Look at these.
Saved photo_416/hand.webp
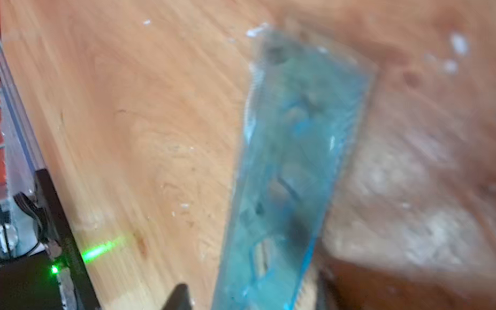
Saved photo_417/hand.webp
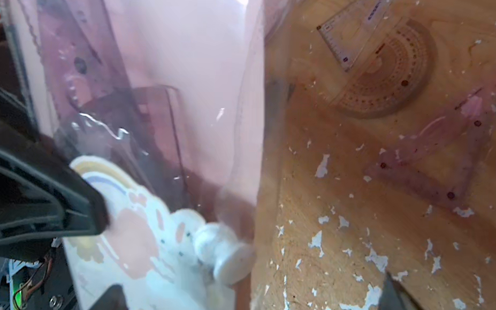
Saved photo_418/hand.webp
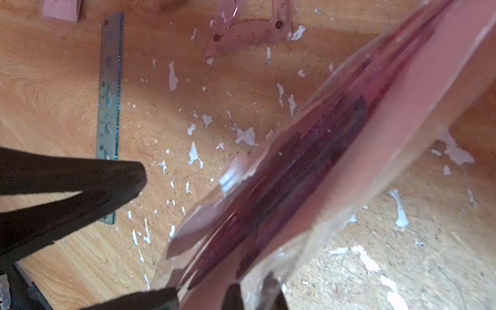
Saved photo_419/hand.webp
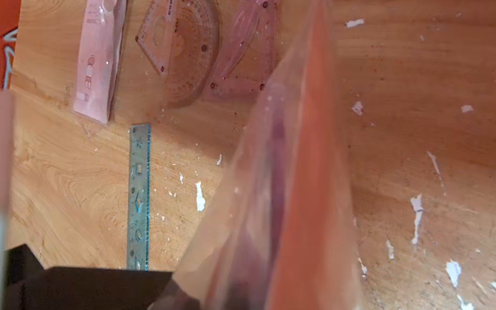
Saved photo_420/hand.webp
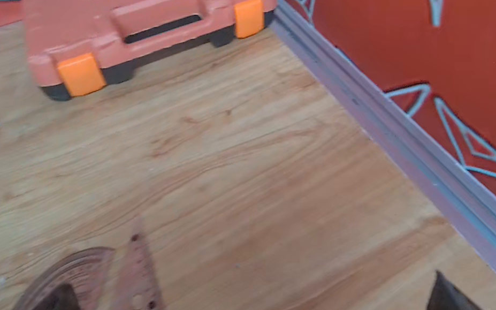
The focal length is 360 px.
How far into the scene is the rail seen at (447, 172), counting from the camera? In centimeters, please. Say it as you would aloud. Thirty-six centimetres
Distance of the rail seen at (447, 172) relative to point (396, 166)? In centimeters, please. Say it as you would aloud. Nine centimetres
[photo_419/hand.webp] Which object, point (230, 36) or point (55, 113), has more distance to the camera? Point (55, 113)
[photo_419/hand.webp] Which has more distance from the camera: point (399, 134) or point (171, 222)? Point (171, 222)
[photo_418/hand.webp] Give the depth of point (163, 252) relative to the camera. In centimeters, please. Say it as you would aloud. Twenty-six centimetres
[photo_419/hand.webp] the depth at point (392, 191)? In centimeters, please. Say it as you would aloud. Eighteen centimetres
